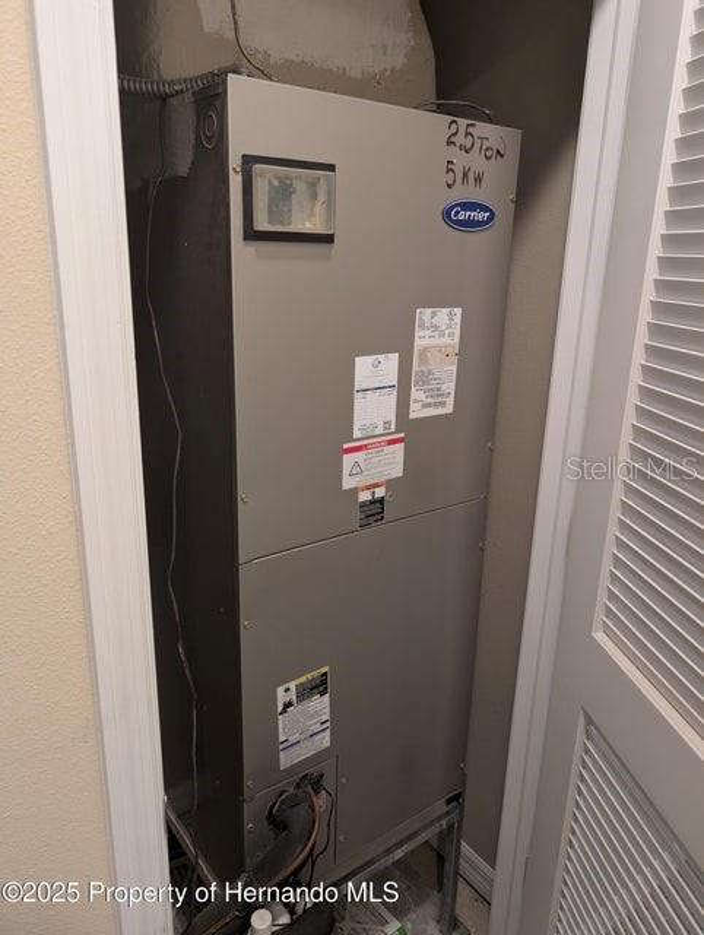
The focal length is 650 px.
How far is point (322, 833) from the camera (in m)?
1.158
